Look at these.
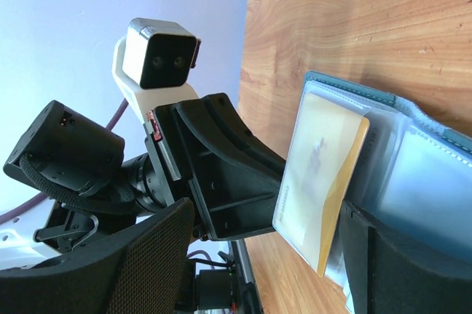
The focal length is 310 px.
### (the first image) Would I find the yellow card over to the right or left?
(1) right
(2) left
1

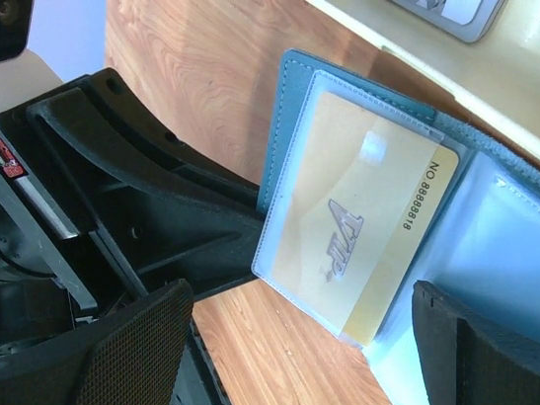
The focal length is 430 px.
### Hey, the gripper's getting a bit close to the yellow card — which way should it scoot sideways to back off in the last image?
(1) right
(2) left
2

